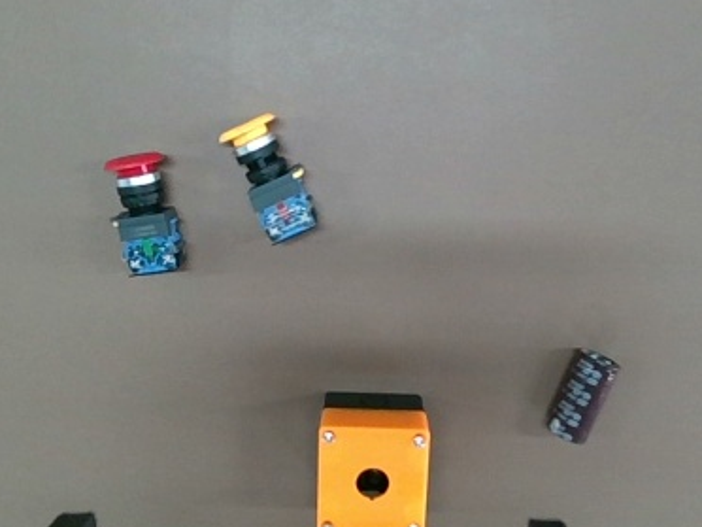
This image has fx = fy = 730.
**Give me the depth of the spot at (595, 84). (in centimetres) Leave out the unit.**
48.3

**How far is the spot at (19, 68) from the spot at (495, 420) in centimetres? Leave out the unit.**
41.0

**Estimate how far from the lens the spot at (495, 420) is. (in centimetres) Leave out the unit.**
53.3

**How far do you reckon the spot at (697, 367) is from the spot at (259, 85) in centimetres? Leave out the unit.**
36.8

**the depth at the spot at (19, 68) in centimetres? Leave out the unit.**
48.9

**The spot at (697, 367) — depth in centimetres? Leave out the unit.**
52.1

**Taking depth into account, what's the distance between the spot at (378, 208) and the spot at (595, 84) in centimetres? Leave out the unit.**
16.7

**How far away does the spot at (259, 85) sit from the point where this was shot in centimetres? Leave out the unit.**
48.8

